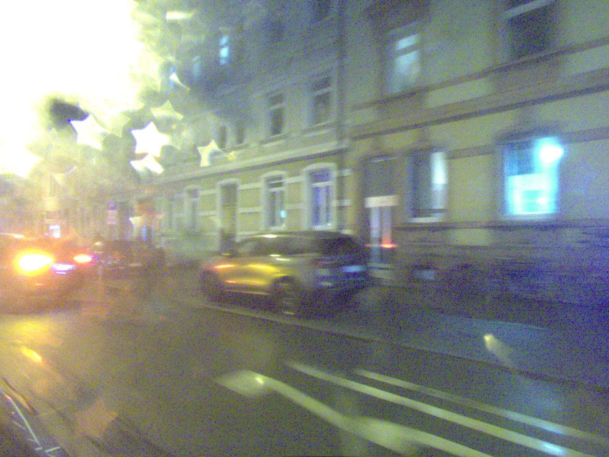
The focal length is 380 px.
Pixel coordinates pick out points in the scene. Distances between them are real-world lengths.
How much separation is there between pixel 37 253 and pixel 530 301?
10853 millimetres

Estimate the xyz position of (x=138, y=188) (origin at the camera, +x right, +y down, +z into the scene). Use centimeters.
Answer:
(-970, -226, 2280)

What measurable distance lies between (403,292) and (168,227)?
49.3 ft

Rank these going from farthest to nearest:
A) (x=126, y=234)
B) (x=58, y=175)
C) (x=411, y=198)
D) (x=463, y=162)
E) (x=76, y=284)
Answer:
(x=58, y=175) → (x=126, y=234) → (x=411, y=198) → (x=463, y=162) → (x=76, y=284)

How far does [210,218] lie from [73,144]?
20493 millimetres

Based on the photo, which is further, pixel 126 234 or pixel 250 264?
pixel 126 234

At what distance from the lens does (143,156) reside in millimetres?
23269

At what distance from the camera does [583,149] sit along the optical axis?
26.1ft

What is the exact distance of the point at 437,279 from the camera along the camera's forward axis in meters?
10.00

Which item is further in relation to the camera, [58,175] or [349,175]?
[58,175]

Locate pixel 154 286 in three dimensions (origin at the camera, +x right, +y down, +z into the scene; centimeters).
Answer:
(-499, 188, 1293)

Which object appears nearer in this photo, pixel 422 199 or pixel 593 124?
pixel 593 124

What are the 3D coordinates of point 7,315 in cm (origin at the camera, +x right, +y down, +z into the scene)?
(-591, 168, 788)

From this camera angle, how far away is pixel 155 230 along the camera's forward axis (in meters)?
21.7

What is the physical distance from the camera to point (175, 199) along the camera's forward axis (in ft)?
66.1

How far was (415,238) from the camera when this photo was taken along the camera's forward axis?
35.2 ft

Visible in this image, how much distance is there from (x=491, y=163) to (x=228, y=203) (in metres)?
11.9

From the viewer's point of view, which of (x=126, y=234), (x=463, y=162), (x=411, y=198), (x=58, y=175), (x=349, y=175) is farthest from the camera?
(x=58, y=175)

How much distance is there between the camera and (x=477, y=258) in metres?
9.36

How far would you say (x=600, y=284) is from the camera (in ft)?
24.6

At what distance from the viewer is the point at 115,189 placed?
2559cm

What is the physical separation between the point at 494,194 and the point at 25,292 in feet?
35.3

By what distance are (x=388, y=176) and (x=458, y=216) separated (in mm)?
2547
